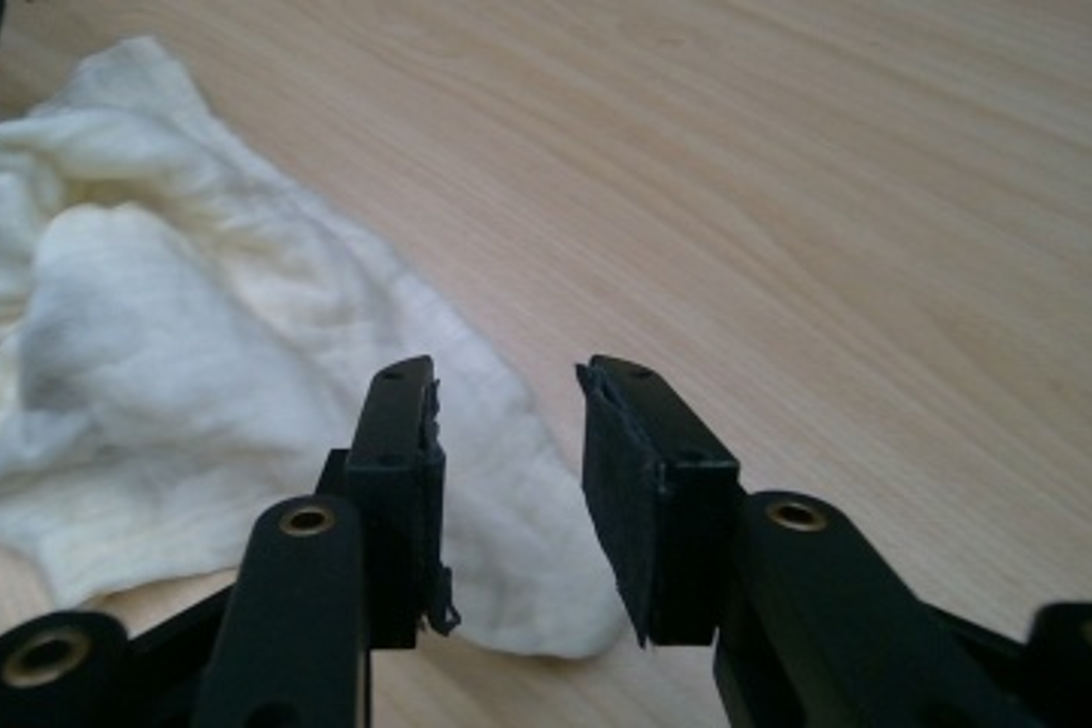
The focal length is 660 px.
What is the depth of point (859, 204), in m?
0.210
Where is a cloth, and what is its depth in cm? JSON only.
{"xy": [162, 365], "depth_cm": 15.5}
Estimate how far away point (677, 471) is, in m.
0.069
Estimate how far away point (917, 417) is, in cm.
16.9
